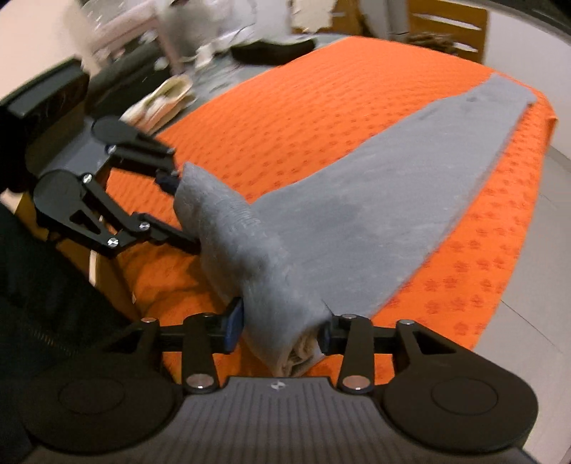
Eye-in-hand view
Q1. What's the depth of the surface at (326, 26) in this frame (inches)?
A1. 39.6

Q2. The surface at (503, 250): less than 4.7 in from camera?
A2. No

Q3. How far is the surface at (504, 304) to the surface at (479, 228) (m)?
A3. 0.078

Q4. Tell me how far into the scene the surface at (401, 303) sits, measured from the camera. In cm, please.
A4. 18.5

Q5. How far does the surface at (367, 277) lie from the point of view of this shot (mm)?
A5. 197

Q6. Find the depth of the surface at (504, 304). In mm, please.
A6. 156

